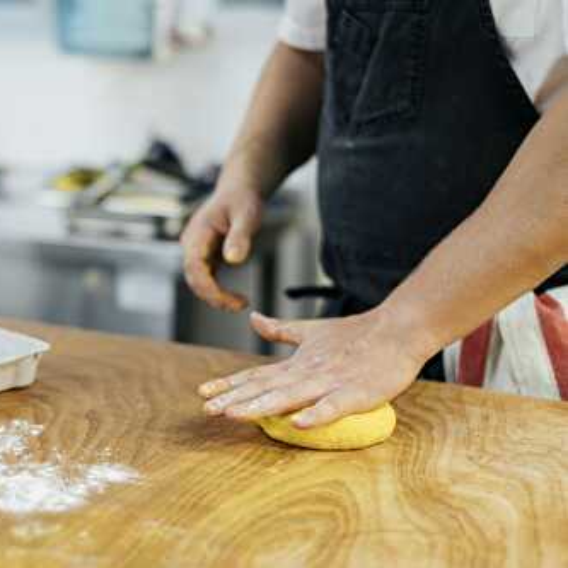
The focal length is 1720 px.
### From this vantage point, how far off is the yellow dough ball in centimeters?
166

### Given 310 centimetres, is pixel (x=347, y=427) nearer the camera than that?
Yes

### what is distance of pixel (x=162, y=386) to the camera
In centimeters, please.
185

